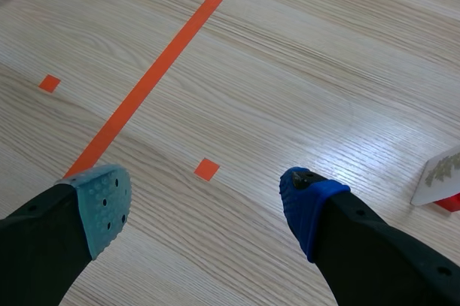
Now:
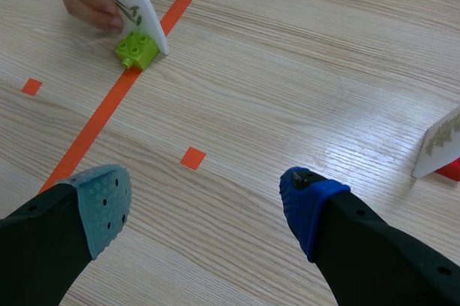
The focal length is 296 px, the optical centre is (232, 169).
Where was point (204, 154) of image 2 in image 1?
[218, 166]
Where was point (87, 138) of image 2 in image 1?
[104, 140]
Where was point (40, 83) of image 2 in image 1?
[58, 81]
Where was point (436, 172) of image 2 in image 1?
[434, 203]
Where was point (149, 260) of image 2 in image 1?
[160, 265]
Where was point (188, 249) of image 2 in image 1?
[198, 256]
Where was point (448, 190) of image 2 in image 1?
[442, 219]
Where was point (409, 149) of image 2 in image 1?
[410, 177]
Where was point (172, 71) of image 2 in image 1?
[191, 81]
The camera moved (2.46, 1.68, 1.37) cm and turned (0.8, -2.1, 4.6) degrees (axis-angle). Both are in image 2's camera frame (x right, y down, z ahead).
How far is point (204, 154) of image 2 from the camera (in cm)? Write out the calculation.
Match in image 1: (218, 166)
Lens distortion: small
Corrected for the turn = (218, 166) rotated by (-0.8, 2.1, -4.6) degrees = (229, 171)
Disparity in x = 229 - 204 = 25 px
Pixels from centre = 229 - 232 = -3 px
Depth = (focal length × move right - pixels from centre × move ahead) / disparity = (296 × 2.46 - (-3) × 1.37) / 25 = (728.16 - (-4.11)) / 25 = 732.27 / 25 = 29.3 cm
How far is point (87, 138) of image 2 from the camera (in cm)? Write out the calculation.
Match in image 1: (104, 140)
Lens distortion: small
Corrected for the turn = (104, 140) rotated by (-0.8, 2.1, -4.6) degrees = (115, 154)
Disparity in x = 115 - 87 = 28 px
Pixels from centre = 115 - 232 = -117 px
Depth = (focal length × move right - pixels from centre × move ahead) / disparity = (296 × 2.46 - (-117) × 1.37) / 28 = (728.16 - (-160.29)) / 28 = 888.45 / 28 = 31.7 cm
